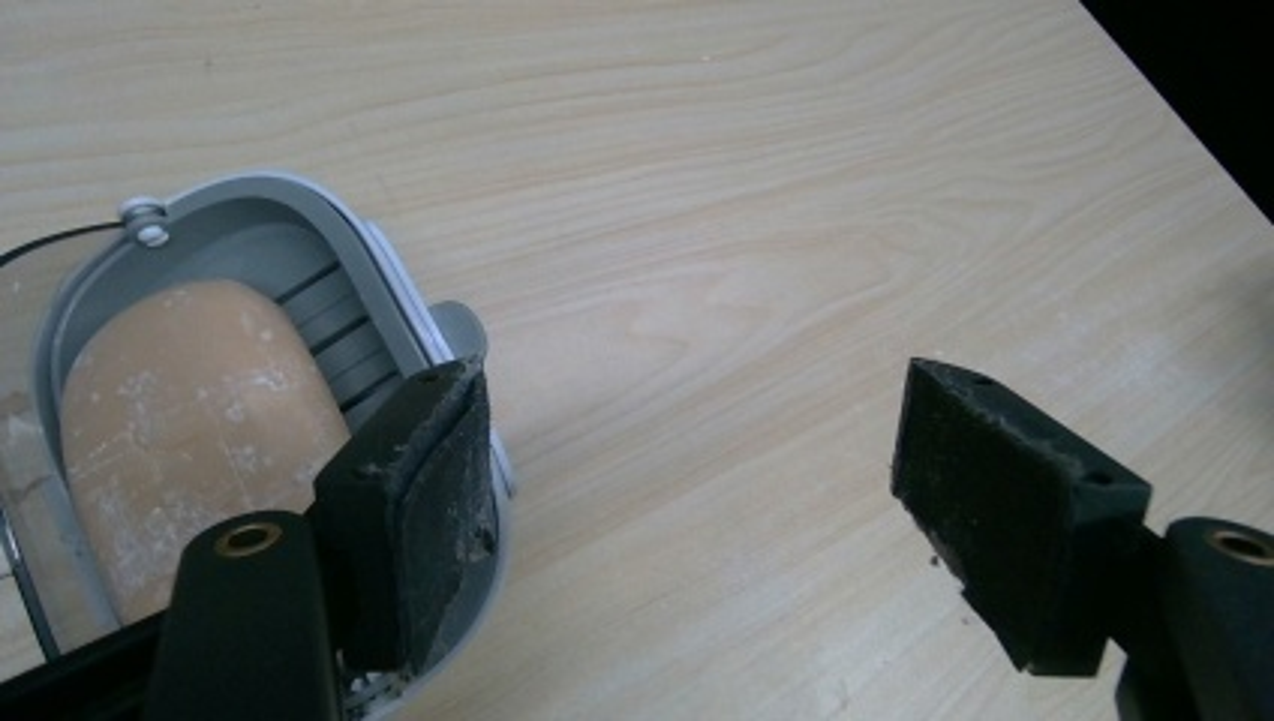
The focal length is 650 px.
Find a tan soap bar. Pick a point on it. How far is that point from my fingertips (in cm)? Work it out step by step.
Where the fingertips would meet: at (696, 398), depth ≈ 11.2 cm
Tan soap bar: at (205, 431), depth ≈ 12.8 cm
Forward = object depth − fingertip depth = 12.8 − 11.2 = 1.6 cm
Right of the fingertips ≈ -9.5 cm
Down from the fingertips ≈ 0.8 cm
Total distance = √(forward² + right² + down²) = √(1.6² + (-9.5)² + 0.8²) = 9.7 cm
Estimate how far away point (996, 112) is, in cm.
38.3
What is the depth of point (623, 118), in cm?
28.2
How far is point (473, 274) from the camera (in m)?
0.23
